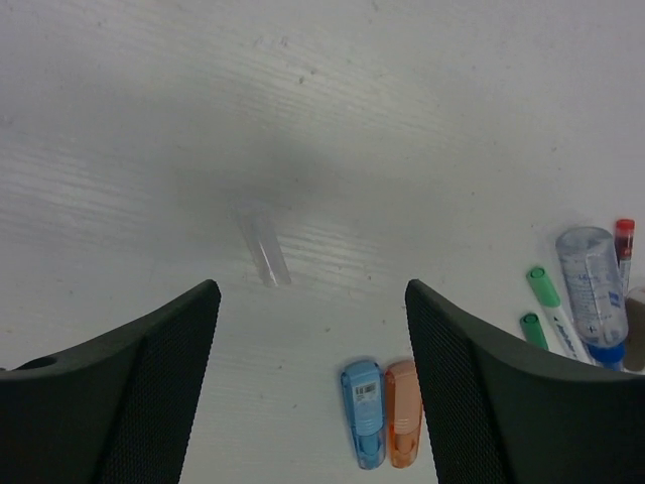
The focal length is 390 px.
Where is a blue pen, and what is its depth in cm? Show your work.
Location: (361, 378)
Edges: (346, 418), (384, 411)
Apparent span = √((384 − 346)² + (418 − 411)²) = 39 px
True span ≈ 2.5 cm
Distance from the camera = focal length × true span / apparent span = 390 × 2.5 / 39 = 25.0 cm
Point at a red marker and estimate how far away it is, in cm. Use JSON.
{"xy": [626, 226], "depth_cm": 27.3}
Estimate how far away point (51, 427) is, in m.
0.060
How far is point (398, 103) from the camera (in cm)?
20.5
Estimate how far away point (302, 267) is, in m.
0.219
